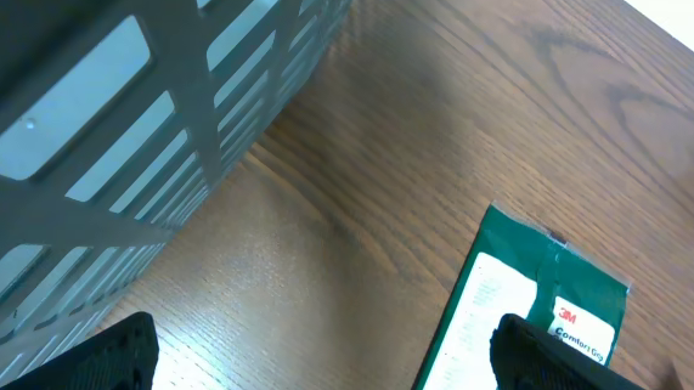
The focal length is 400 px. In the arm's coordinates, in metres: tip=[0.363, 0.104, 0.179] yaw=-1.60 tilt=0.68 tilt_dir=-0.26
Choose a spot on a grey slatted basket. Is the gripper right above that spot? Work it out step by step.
Grey slatted basket: pixel (55, 170)
Spot straight below the gripper: (268, 297)
Gap right in the image ≈ -0.046 m
Gap up in the image ≈ 0.029 m
Image right, in the arm's axes = (cos(yaw), sin(yaw)) = (cos(-1.60), sin(-1.60)) = (-0.029, -1.000)
Image up, in the arm's axes = (-sin(yaw), cos(yaw)) = (1.000, -0.029)
Move = gap right × image right + gap up × image up = -0.046 × (-0.029, -1.000) + 0.029 × (1.000, -0.029) = (0.030, 0.045) m
Goal = tip + move = (0.363, 0.104) + (0.030, 0.045) = (0.393, 0.149) m
Length of the move = √(0.030² + 0.045²) = 0.054 m
Lined up (within 0.02 m)? 0.054 ≥ 0.02, so no
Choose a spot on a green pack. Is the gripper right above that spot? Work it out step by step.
Green pack: pixel (528, 276)
Spot straight below the gripper: (268, 297)
Gap right in the image ≈ 0.199 m
Gap up in the image ≈ 0.016 m
Image right, in the arm's axes = (cos(yaw), sin(yaw)) = (cos(-1.60), sin(-1.60)) = (-0.029, -1.000)
Image up, in the arm's axes = (-sin(yaw), cos(yaw)) = (1.000, -0.029)
Move = gap right × image right + gap up × image up = 0.199 × (-0.029, -1.000) + 0.016 × (1.000, -0.029) = (0.010, -0.199) m
Goal = tip + move = (0.363, 0.104) + (0.010, -0.199) = (0.373, -0.095) m
Length of the move = √(0.010² + (-0.199)²) = 0.199 m
Lined up (within 0.02 m)? 0.199 ≥ 0.02, so no
